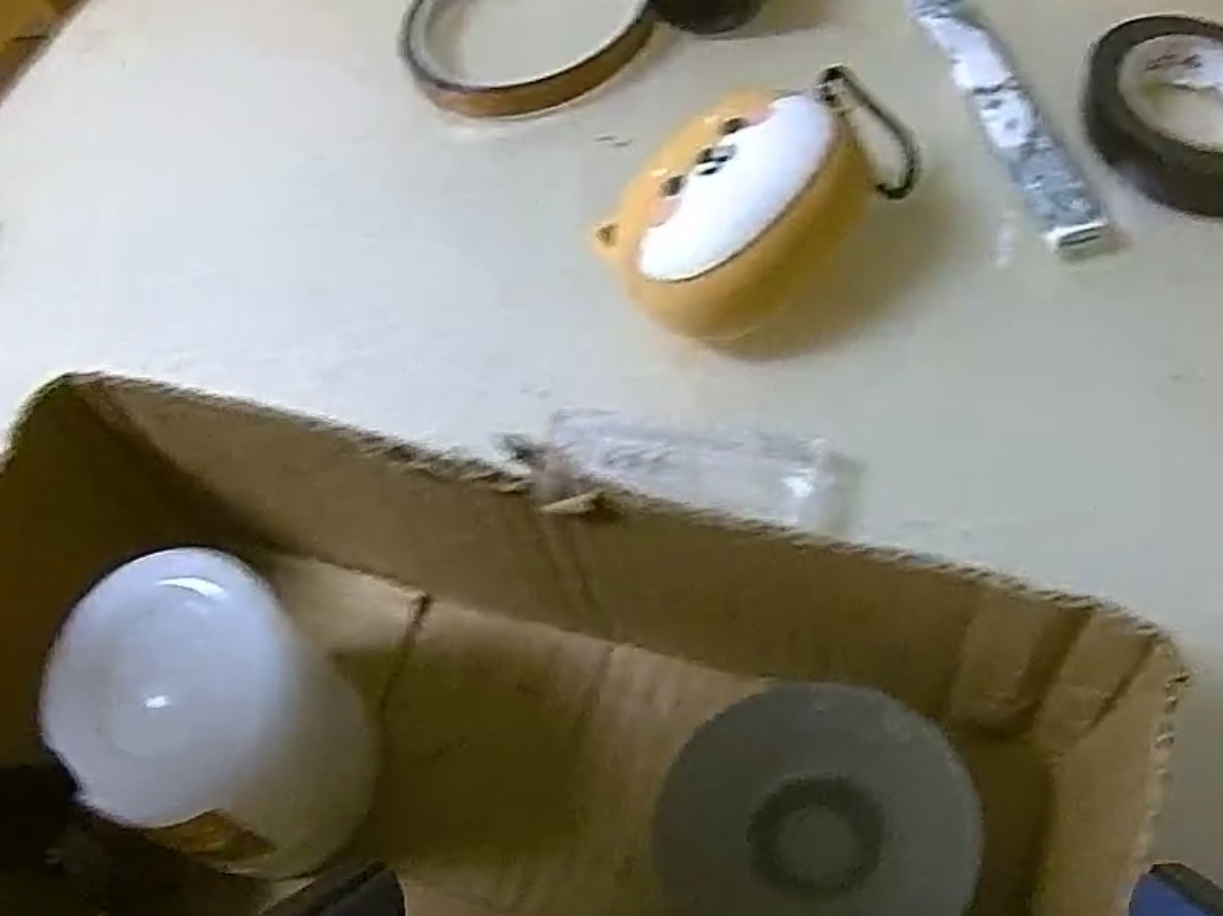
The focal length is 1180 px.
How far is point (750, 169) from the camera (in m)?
0.260
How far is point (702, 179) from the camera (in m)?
0.261
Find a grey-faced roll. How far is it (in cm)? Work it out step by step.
Position in the image: (815, 843)
Edges: (649, 845), (985, 845)
Size in the image = 985 − 649 = 336 px
True size ≈ 5.8 cm
Distance = focal length × true size / size in the image = 1180 × 5.8 / 336 = 20.4 cm
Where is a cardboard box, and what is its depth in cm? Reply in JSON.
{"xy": [628, 523], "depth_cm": 20.2}
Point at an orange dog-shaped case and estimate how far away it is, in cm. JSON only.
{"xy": [739, 235], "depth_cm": 26.0}
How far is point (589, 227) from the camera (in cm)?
31.4
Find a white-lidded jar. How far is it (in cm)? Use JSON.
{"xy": [207, 696], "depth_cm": 19.5}
